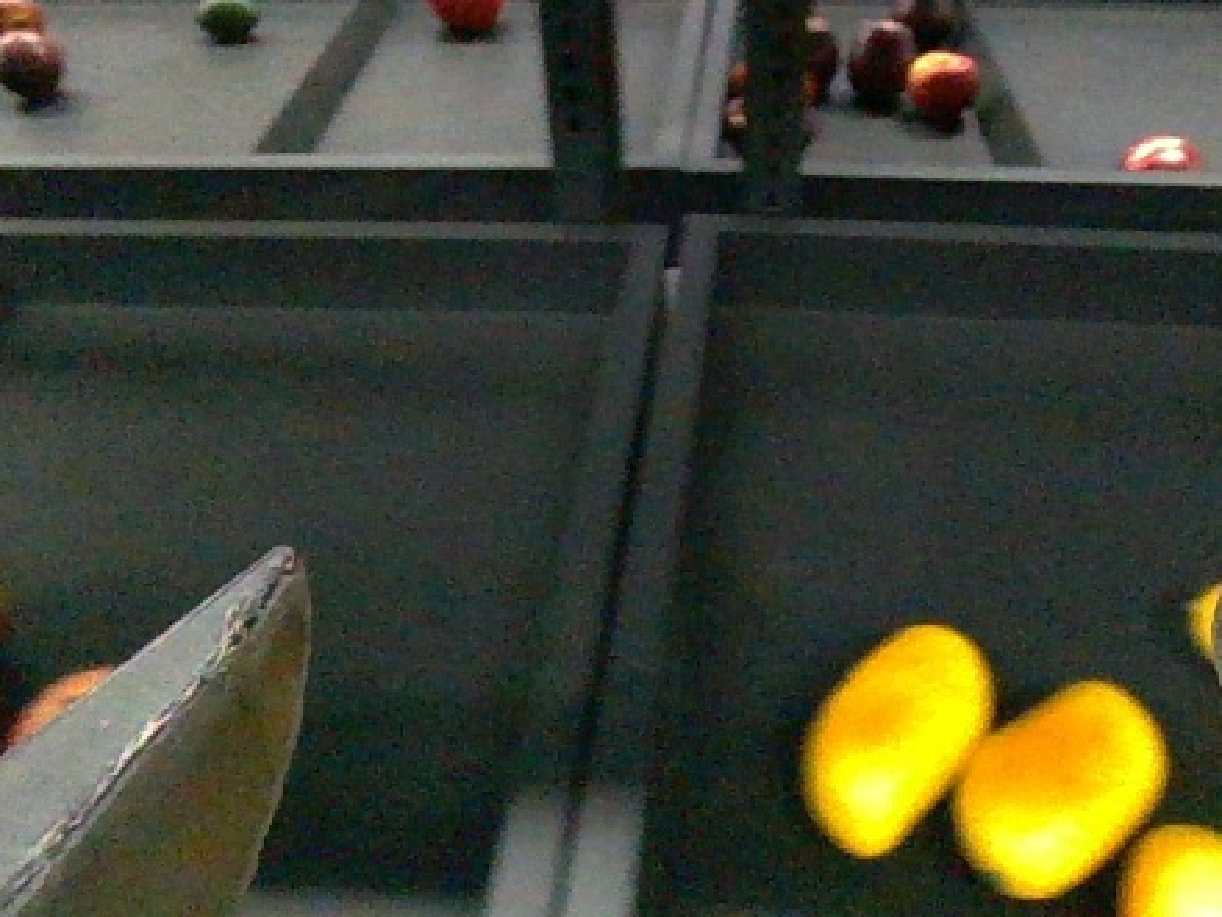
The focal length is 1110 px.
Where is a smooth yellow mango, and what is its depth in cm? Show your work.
Pixel: (887, 740)
Edges: (820, 823), (973, 644)
Size in pixels = sqrt((973 - 820)^2 + (823 - 644)^2) = 235 px
Actual size: about 11.0 cm
Distance from the camera = focal length * actual size / size in pixels = 1110 * 11.0 / 235 = 52.0 cm
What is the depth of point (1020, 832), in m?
0.446
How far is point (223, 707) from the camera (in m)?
0.082
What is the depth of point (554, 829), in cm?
42.6
